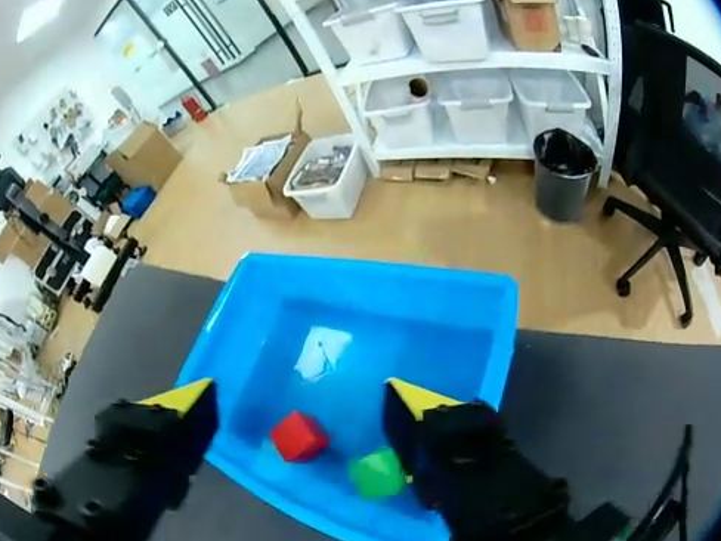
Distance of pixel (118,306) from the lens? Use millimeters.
Approximately 425mm.
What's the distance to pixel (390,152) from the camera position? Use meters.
Looks like 1.34m.
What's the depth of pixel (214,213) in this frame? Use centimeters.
Depth: 184cm.
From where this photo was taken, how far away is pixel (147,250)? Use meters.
I'd estimate 1.96m.
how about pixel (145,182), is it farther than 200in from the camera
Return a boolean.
false
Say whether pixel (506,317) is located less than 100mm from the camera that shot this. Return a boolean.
false
